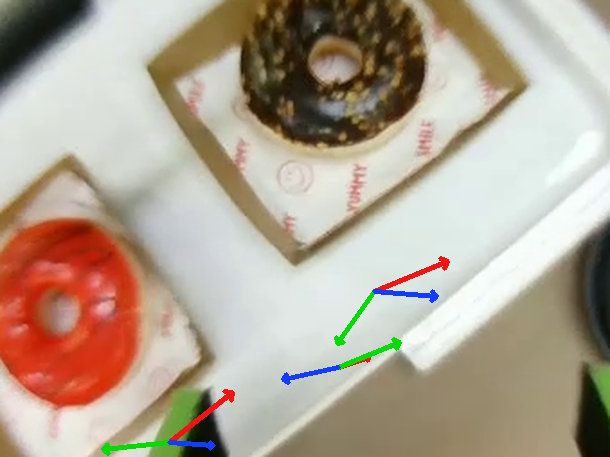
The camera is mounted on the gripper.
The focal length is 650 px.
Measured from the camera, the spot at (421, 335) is 29.8 centimeters away.
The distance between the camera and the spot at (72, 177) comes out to 32.2 centimeters.
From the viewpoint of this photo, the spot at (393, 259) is 31.8 centimeters away.
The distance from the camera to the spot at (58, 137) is 34.9 centimeters.
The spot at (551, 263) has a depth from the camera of 29.3 centimeters.
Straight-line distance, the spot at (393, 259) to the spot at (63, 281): 16.0 centimeters.
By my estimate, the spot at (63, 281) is 29.9 centimeters from the camera.
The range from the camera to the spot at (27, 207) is 32.5 centimeters.
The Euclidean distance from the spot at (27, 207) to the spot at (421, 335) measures 21.1 centimeters.
